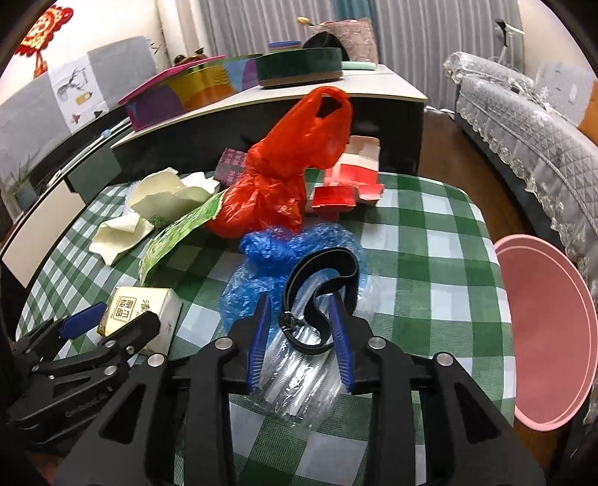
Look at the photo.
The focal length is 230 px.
Query: Find the distance between the spot at pixel (384,243) and the camera.
Result: about 7.2 inches
Query: Judge whether the spot at pixel (331,302) lies more than 2 inches away from the camera.
Result: yes
Query: Estimate the camera's range to the spot at pixel (264,410).
Result: about 4.2 inches
Query: What distance separates the spot at pixel (375,365) from the spot at pixel (415,157)?
Result: about 9.7 inches
